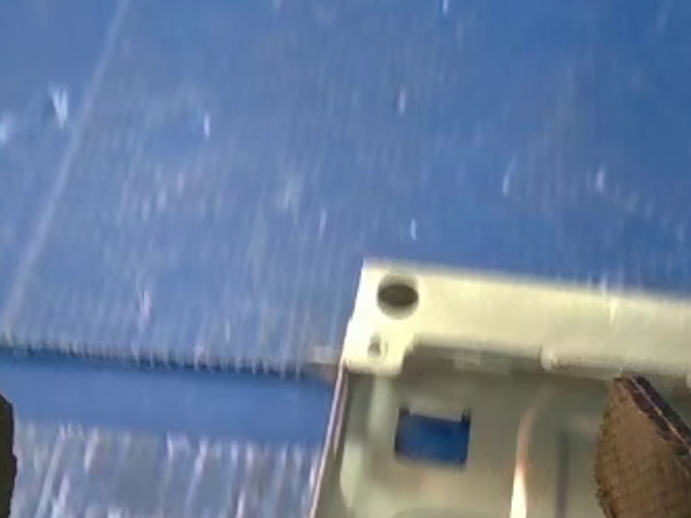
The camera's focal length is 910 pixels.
From where the picture was taken, the spot at pixel (370, 216) is about 21.1 centimetres away.
From where the picture was taken, the spot at pixel (320, 475) is about 17.1 centimetres away.
From where the picture was taken, the spot at pixel (280, 393) is about 18.7 centimetres away.
